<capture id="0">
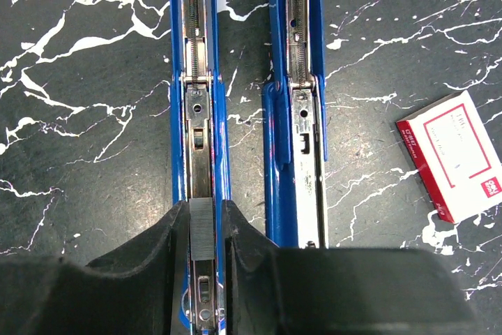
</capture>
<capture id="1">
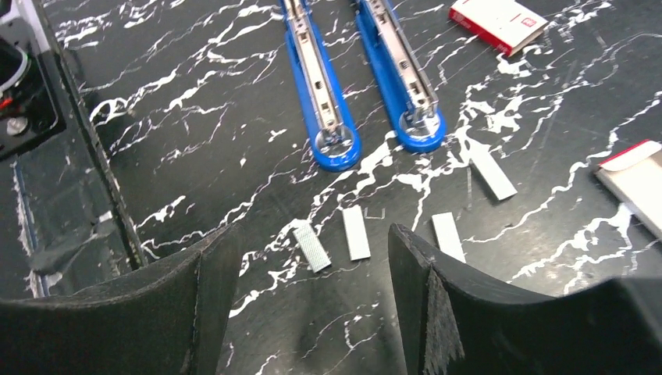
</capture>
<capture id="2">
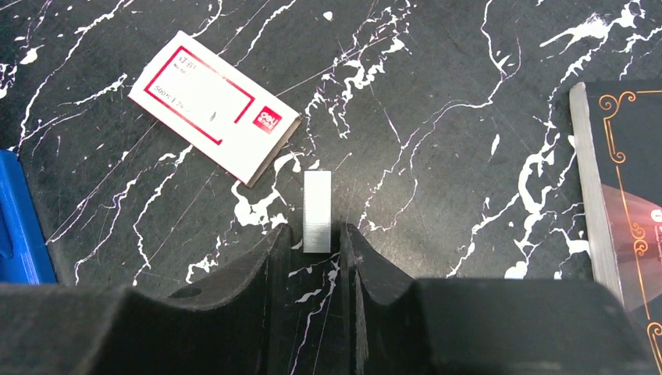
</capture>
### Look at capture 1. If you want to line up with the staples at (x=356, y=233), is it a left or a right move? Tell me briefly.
Easy: right.

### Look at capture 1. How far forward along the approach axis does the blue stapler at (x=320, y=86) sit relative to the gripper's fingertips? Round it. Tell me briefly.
0.14 m more.

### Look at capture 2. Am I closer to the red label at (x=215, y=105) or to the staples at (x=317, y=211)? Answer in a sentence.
Closer one's the staples.

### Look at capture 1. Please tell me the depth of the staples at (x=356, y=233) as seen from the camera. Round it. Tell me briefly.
Approximately 0.22 m.

